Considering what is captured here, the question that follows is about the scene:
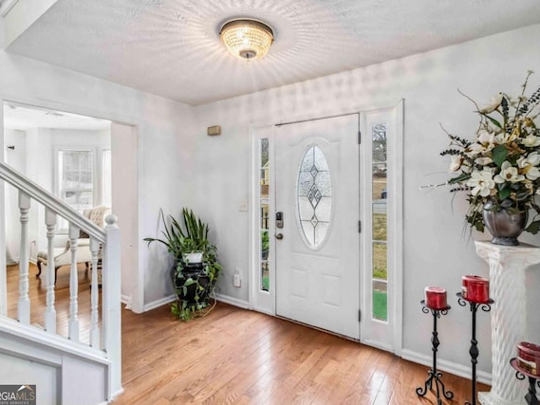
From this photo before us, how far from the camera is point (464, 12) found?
1720 millimetres

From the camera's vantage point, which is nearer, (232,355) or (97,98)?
(232,355)

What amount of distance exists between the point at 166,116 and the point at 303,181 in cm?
184

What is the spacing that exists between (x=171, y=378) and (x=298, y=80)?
2692 millimetres

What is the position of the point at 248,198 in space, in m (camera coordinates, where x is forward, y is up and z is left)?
(3.26, 0.04, 0.24)

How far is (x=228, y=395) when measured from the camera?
1892 mm

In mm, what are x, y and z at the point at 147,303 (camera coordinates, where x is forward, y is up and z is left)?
(3334, -1128, 1369)

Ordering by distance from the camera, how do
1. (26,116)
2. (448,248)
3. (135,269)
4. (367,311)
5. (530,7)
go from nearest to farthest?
(530,7)
(448,248)
(367,311)
(135,269)
(26,116)

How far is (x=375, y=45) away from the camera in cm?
212

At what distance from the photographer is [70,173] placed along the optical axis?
541 cm

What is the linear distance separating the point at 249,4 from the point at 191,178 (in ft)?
7.82

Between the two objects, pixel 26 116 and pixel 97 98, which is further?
pixel 26 116

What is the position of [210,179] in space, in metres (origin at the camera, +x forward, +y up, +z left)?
(3.60, 0.28, 0.73)

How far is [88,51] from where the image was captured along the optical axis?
2317 millimetres

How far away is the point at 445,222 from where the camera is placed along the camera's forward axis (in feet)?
6.96

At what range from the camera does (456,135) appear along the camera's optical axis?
206cm

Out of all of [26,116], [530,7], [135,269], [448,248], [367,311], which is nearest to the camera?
[530,7]

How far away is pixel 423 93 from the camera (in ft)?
7.24

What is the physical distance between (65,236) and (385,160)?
512cm

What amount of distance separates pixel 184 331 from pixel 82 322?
1.09m

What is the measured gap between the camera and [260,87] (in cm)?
304

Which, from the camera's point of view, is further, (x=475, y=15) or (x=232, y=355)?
(x=232, y=355)

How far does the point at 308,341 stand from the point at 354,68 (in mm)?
2416
